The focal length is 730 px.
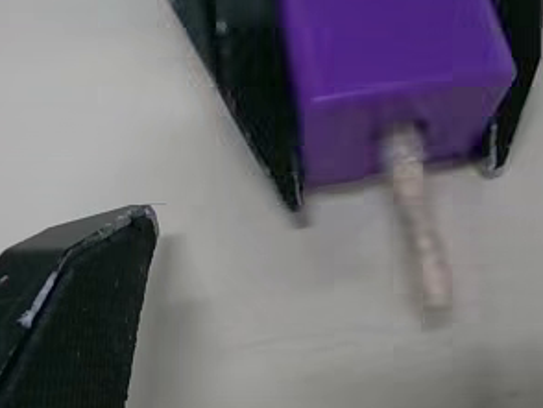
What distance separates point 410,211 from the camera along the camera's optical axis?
10.4cm

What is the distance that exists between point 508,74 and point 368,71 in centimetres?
1.9

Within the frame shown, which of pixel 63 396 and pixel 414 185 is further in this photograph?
pixel 414 185

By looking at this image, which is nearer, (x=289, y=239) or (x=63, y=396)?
(x=63, y=396)

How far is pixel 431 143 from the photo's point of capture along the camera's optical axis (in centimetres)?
10.5

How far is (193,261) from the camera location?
111 mm

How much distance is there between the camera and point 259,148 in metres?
0.103

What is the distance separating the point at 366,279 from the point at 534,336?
2.6 centimetres

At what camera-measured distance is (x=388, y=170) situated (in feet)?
0.339

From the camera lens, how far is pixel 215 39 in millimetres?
98

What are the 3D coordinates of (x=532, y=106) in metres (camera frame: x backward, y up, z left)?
(-0.112, 0.016, -0.042)

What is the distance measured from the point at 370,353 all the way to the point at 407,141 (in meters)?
0.031

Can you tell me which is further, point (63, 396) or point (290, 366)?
point (290, 366)

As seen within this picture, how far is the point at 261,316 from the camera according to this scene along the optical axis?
10.8 centimetres

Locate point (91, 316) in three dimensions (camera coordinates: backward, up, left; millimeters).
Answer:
(-81, -12, 19)

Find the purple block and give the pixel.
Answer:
[390, 37]

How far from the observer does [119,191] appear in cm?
11.5
